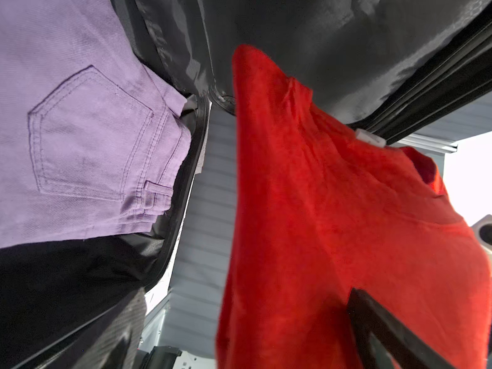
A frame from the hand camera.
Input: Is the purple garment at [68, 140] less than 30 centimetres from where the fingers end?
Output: Yes
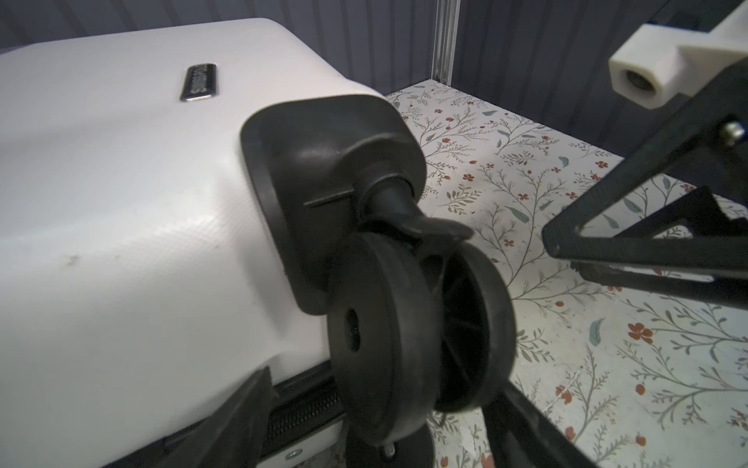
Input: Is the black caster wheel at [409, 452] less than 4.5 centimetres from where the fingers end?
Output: No
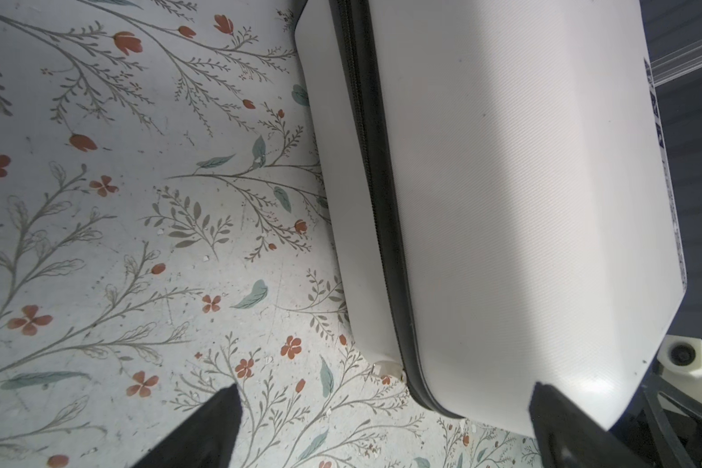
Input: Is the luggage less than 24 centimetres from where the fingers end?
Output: Yes
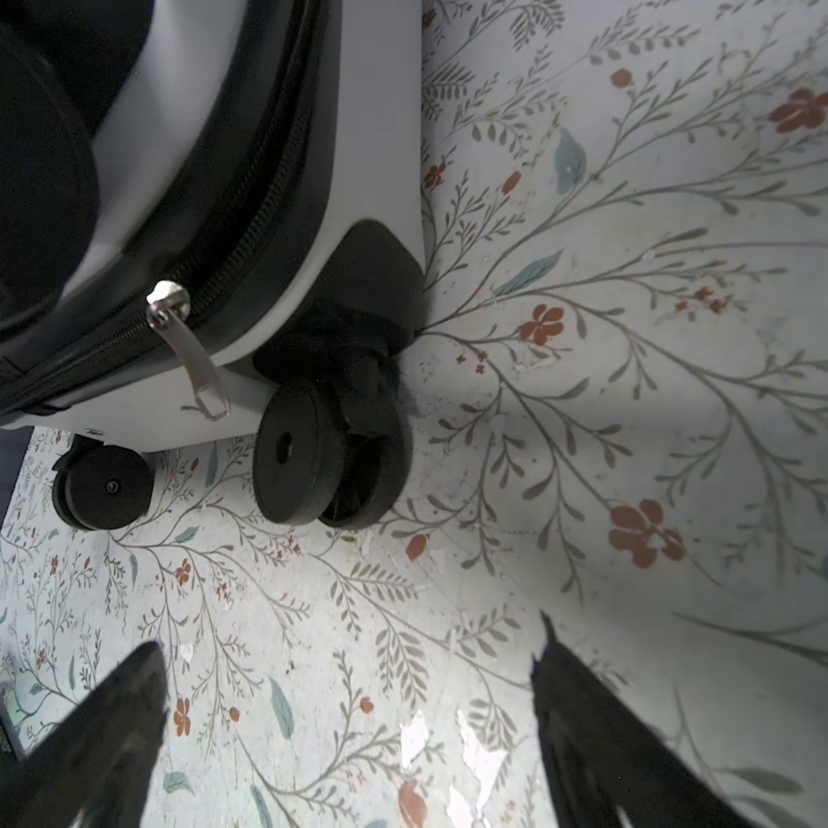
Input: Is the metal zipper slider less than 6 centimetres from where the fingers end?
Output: No
